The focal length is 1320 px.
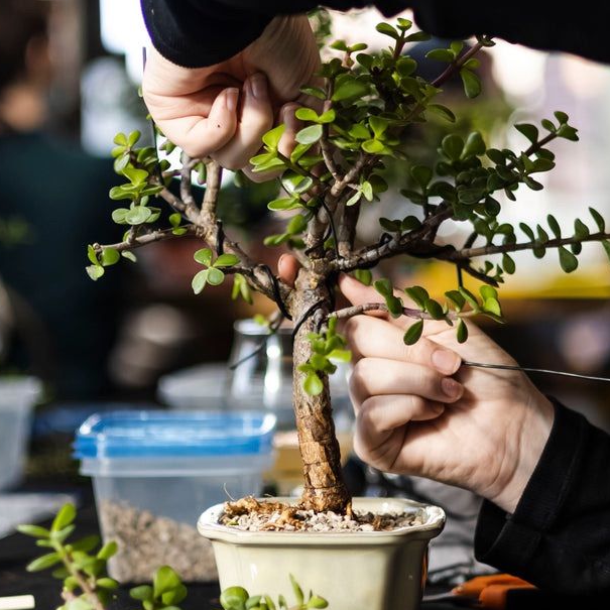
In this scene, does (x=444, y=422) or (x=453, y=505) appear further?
(x=453, y=505)

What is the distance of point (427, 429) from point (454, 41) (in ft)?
0.89

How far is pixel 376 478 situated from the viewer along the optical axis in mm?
1214

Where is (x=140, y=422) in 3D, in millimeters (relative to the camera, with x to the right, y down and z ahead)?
(-146, 105, 1189)

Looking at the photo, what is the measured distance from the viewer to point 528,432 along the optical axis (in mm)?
936

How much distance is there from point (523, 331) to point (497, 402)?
9.56 ft

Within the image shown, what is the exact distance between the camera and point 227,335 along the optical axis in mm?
4123

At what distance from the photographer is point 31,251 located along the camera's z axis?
312cm

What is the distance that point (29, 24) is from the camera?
313 cm

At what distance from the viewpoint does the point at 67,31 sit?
18.8 feet

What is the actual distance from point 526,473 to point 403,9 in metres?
0.39

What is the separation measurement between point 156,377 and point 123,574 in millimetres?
3167

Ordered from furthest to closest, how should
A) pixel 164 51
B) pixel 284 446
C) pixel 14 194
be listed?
pixel 14 194
pixel 284 446
pixel 164 51

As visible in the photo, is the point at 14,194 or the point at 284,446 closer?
the point at 284,446

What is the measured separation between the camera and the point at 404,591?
2.76 feet

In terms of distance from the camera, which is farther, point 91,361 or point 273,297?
point 91,361

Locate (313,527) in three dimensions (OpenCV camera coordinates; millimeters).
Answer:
(5, 140, 841)

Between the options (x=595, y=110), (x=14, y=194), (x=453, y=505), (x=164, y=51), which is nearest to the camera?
(x=164, y=51)

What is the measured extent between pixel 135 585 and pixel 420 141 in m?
0.42

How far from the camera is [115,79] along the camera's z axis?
15.8 ft

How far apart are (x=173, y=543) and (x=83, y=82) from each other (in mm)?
4877

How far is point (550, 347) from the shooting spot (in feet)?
12.7

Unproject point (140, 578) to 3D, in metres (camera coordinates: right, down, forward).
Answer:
(-0.13, 0.22, 1.09)
